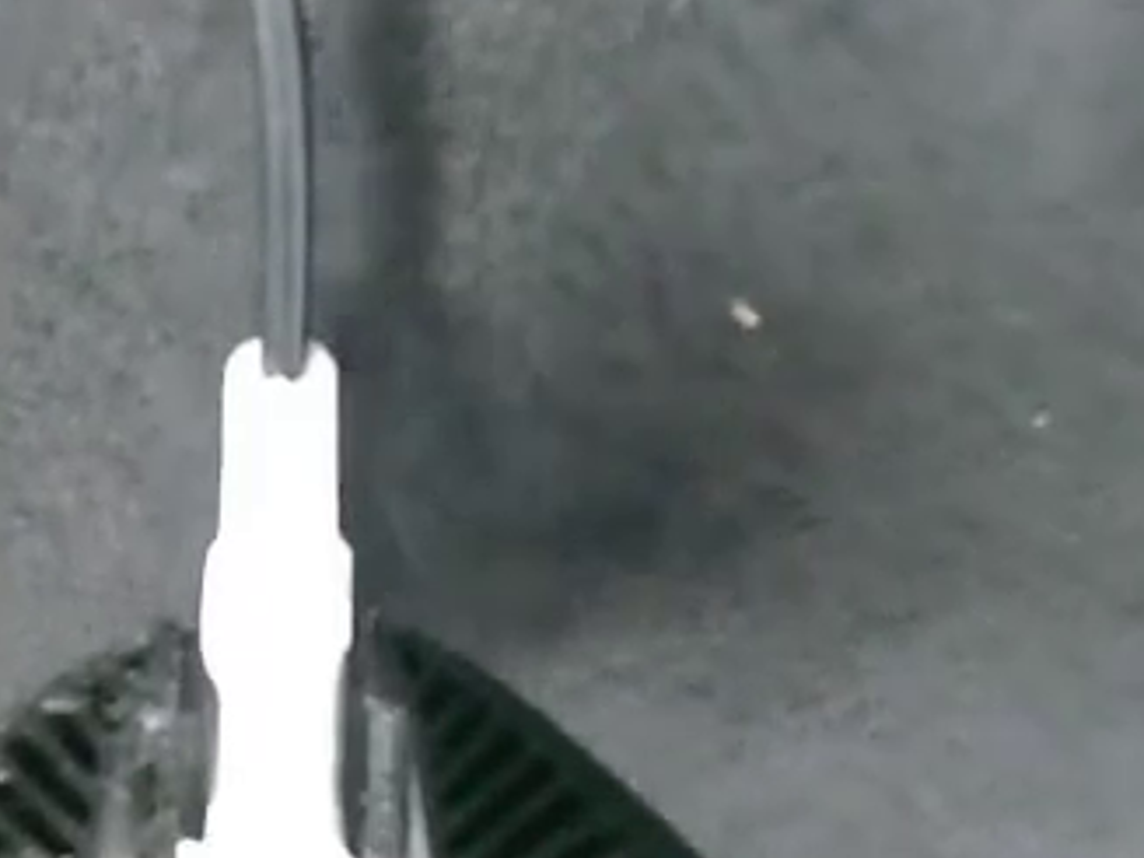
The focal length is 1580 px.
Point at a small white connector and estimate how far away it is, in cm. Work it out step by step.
Position in the image: (281, 562)
Edges: (204, 651), (344, 651)
Size in pixels = 344 − 204 = 140 px
Physical size ≈ 1.1 cm
Depth = focal length × physical size ÷ size in pixels = 1580 × 1.1 ÷ 140 = 12.4 cm
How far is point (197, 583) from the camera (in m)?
0.14
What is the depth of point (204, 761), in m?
0.12
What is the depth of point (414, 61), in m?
0.11
